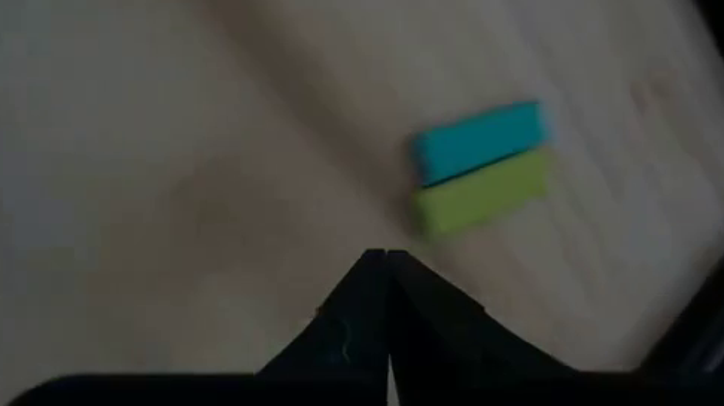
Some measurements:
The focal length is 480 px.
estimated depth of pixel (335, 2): 9.0 inches
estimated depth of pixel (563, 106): 11.2 inches
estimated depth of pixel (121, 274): 7.8 inches
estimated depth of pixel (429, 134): 9.4 inches
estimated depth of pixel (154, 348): 8.1 inches
